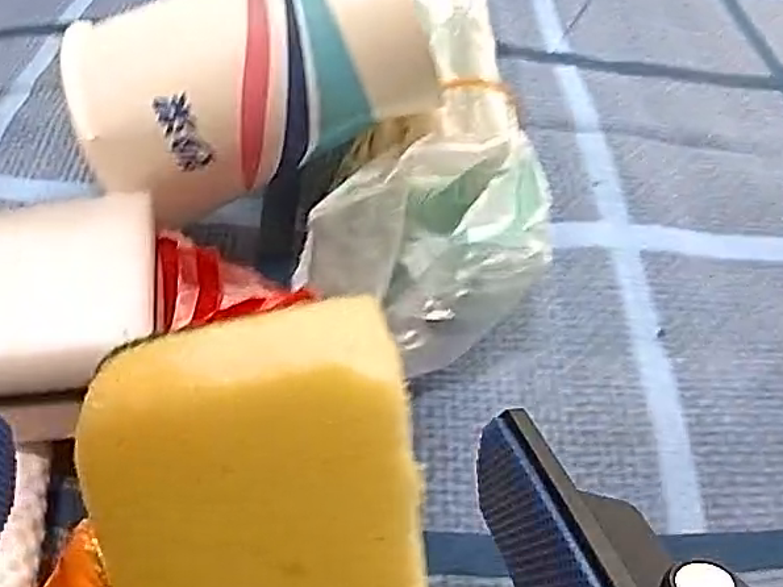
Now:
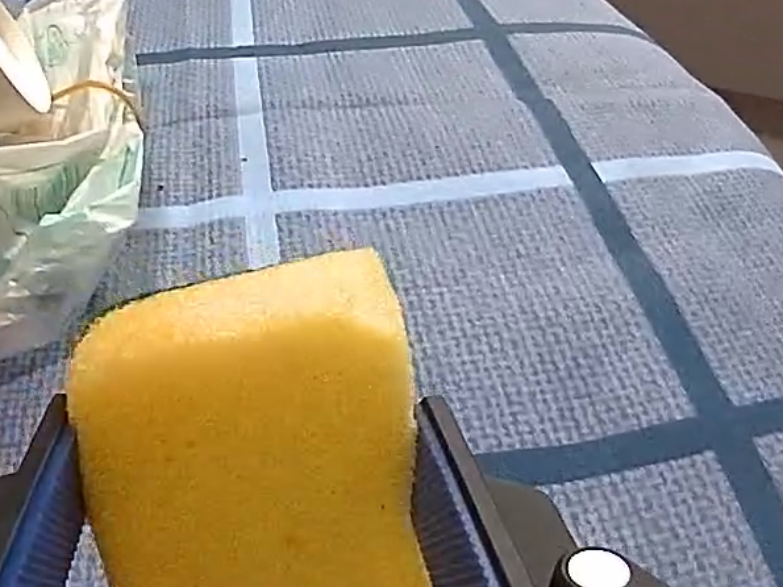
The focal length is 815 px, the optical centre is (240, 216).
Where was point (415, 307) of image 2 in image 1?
[775, 371]
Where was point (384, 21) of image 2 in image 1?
[689, 53]
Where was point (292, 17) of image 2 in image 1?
[599, 30]
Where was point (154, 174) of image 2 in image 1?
hidden
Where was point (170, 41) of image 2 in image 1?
hidden
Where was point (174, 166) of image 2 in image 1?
hidden
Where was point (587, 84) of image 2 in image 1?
out of view
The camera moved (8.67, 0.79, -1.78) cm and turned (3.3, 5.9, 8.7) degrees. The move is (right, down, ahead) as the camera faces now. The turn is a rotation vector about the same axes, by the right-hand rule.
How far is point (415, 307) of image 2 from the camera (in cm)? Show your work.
In image 1: (775, 371)
Lens distortion: too large to triangulate
Depth ≈ 21.6 cm
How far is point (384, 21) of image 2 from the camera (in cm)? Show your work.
In image 1: (689, 53)
Lens distortion: too large to triangulate
Depth ≈ 35.2 cm
